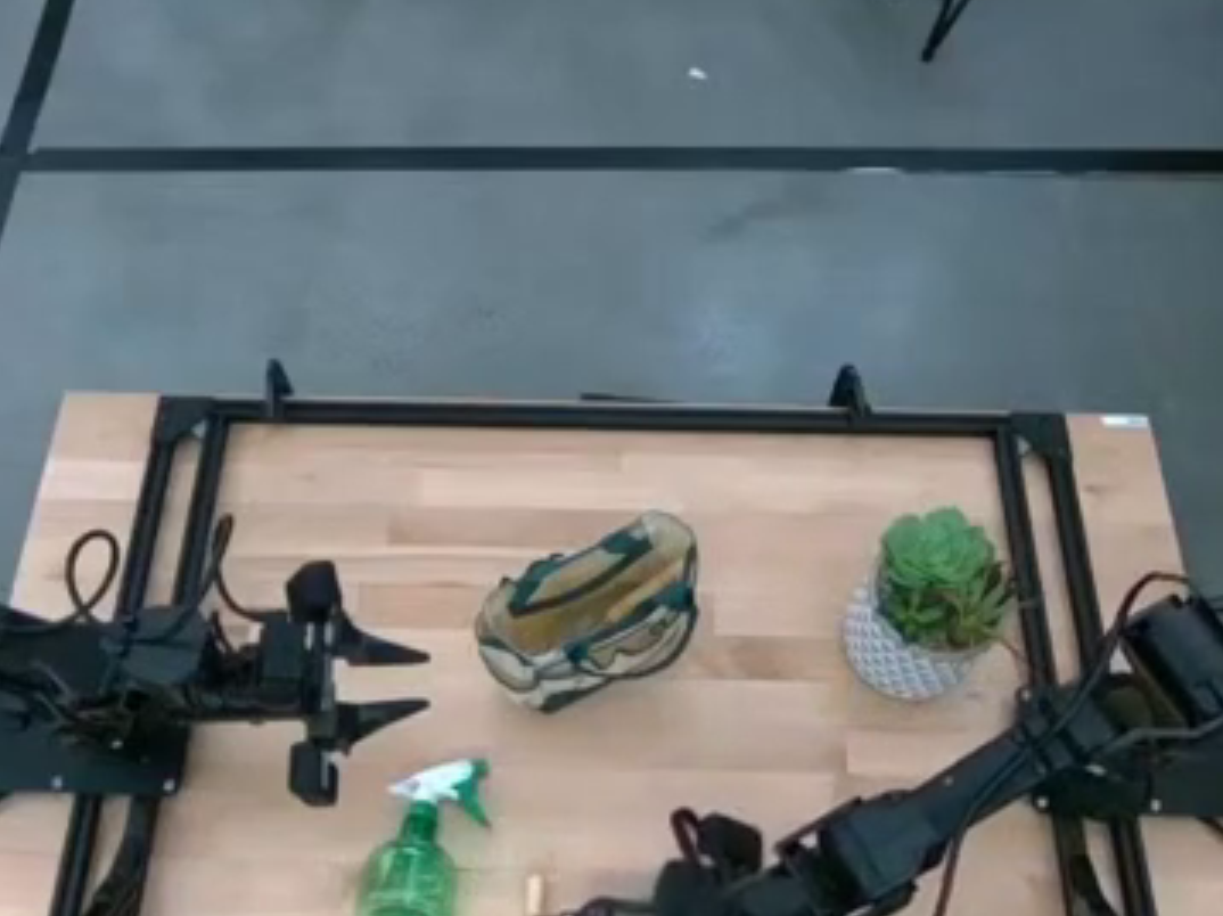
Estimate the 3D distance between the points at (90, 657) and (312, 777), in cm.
19.9
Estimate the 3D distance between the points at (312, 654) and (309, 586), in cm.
5.5
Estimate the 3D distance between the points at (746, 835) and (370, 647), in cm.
36.0
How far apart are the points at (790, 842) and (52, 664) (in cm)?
56.7
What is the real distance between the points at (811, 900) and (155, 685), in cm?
49.3
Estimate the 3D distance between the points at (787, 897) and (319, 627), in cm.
42.1
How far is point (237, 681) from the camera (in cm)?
83.9
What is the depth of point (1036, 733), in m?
0.69
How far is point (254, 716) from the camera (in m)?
0.85
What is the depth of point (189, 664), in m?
0.77
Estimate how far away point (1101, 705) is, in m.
0.67
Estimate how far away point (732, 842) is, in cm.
93.2
